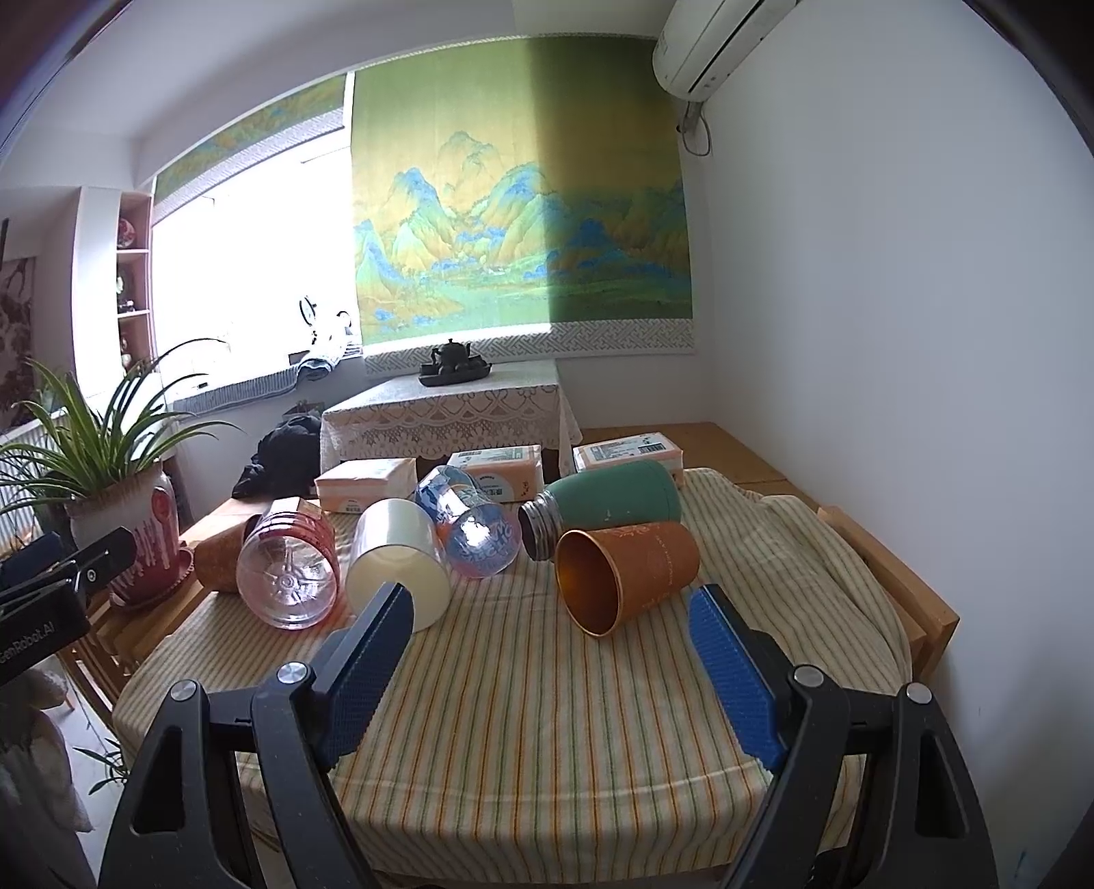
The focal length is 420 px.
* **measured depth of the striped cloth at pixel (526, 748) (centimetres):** 19
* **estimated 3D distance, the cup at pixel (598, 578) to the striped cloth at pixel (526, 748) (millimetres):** 139
